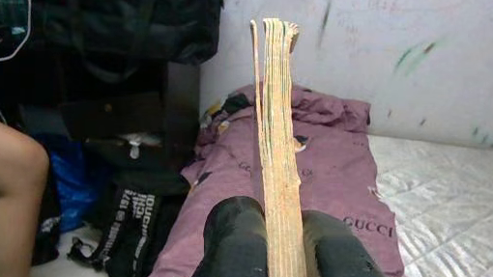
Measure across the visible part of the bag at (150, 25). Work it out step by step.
True size ≈ 43.9 cm
Edges: (34, 25), (217, 25)
Size in pixels = 217 - 34 = 183 px
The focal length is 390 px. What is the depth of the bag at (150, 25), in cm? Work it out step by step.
Depth = focal length × true size / size in pixels = 390 × 43.9 / 183 = 93.6 cm
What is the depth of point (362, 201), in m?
0.89
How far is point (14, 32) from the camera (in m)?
1.00
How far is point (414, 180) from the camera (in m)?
1.09
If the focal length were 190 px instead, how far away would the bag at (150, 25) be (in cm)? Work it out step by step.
Depth = focal length × true size / size in pixels = 190 × 43.9 / 183 = 45.6 cm
